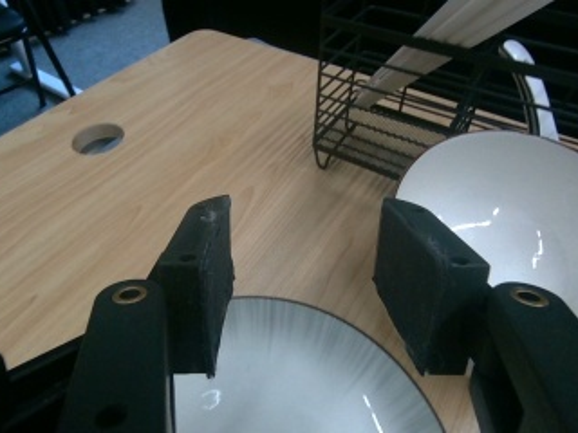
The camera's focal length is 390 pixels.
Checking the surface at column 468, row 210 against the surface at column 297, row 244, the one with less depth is the surface at column 468, row 210.
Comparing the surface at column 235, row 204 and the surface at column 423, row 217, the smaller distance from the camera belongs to the surface at column 423, row 217.
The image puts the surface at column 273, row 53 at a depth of 0.488 m.
